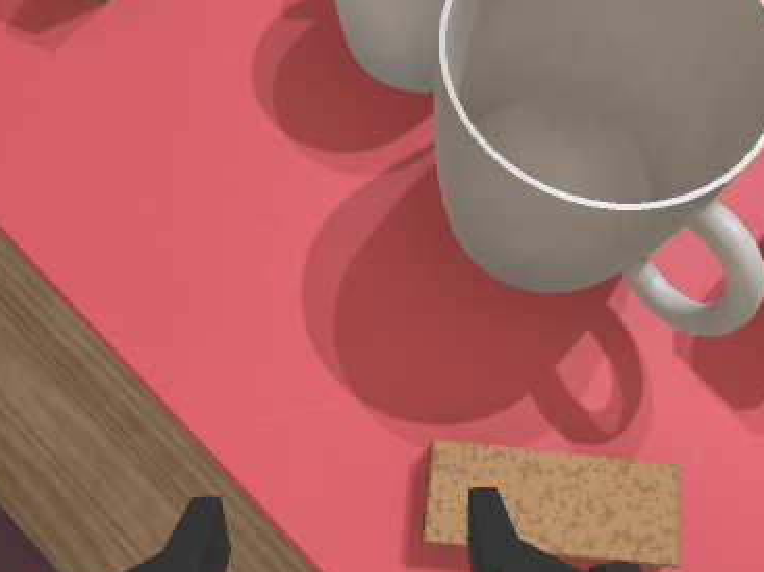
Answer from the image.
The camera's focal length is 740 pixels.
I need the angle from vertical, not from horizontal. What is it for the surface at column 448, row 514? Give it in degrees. 90 degrees
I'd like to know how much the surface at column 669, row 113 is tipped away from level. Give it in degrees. 83 degrees
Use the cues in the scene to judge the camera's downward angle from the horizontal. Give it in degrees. 70 degrees
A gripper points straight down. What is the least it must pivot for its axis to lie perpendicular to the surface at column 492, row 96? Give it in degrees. 80 degrees
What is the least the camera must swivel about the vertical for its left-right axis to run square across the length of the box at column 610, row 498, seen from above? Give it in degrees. 82 degrees
